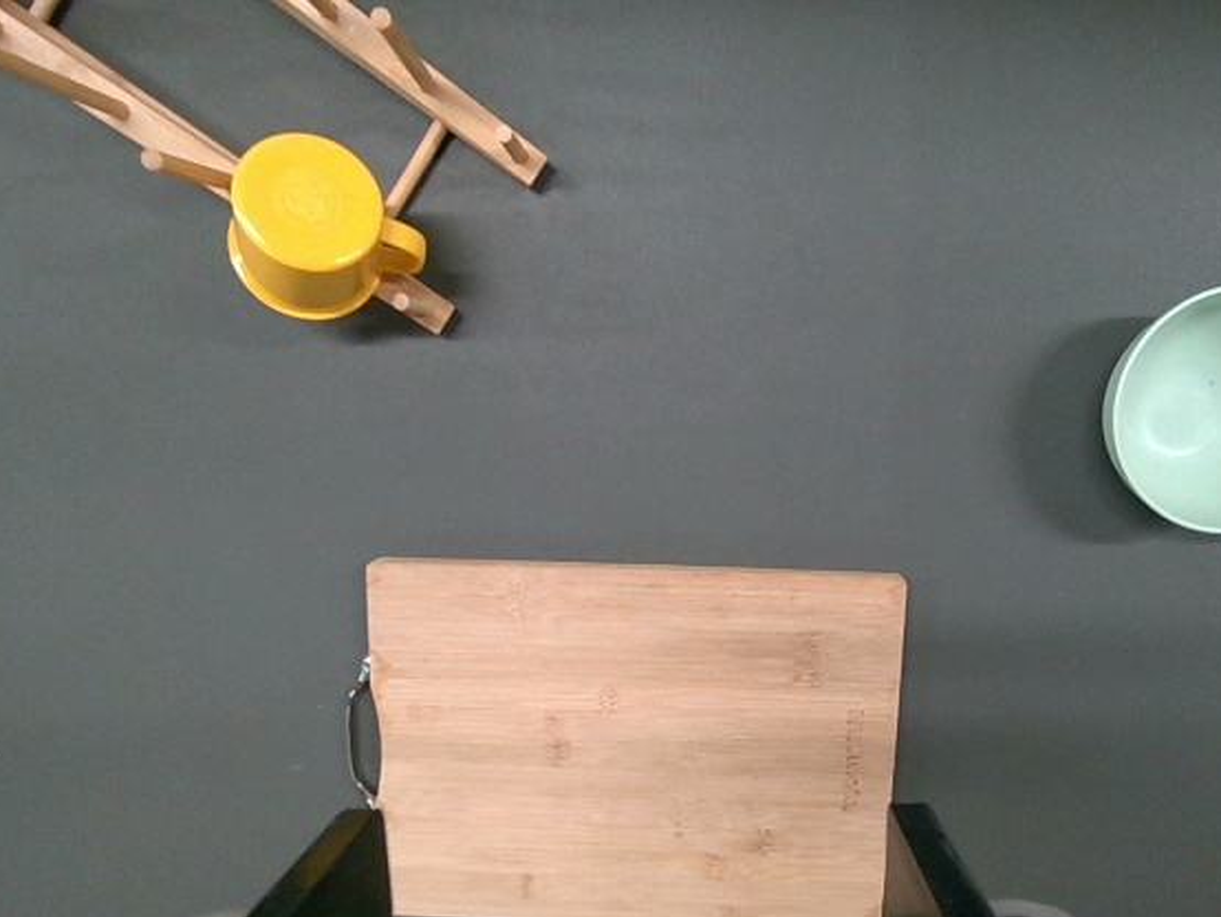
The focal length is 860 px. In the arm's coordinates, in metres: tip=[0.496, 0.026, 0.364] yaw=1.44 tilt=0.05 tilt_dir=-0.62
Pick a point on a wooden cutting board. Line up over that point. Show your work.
Wooden cutting board: at (622, 743)
Where the gripper would land: (693, 558)
Error right in the picture ~ -0.046 m
Error up in the picture ~ -0.116 m
Picture right, in the arm's axes = (cos(yaw), sin(yaw)) = (cos(1.44), sin(1.44)) = (0.130, 0.991)
Picture up, in the arm's axes = (-sin(yaw), cos(yaw)) = (-0.991, 0.130)
Move = error right * picture right + error up * picture up = -0.046 * (0.130, 0.991) + (-0.116) * (-0.991, 0.130) = (0.109, -0.061) m
Target = tip + move = (0.496, 0.026) + (0.109, -0.061) = (0.605, -0.035) m
Length of the move = sqrt(0.109**2 + (-0.061)**2) = 0.125 m
Lined up already (within 0.02 m)? 0.125 >= 0.02, so no
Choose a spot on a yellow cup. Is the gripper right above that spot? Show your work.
Yellow cup: at (314, 241)
Where the gripper would land: (693, 558)
Error right in the picture ~ -0.171 m
Error up in the picture ~ 0.173 m
Picture right, in the arm's axes = (cos(yaw), sin(yaw)) = (cos(1.44), sin(1.44)) = (0.130, 0.991)
Picture up, in the arm's axes = (-sin(yaw), cos(yaw)) = (-0.991, 0.130)
Move = error right * picture right + error up * picture up = -0.171 * (0.130, 0.991) + 0.173 * (-0.991, 0.130) = (-0.194, -0.147) m
Target = tip + move = (0.496, 0.026) + (-0.194, -0.147) = (0.302, -0.121) m
Length of the move = sqrt((-0.194)**2 + (-0.147)**2) = 0.243 m
Lined up (within 0.02 m)? 0.243 >= 0.02, so no
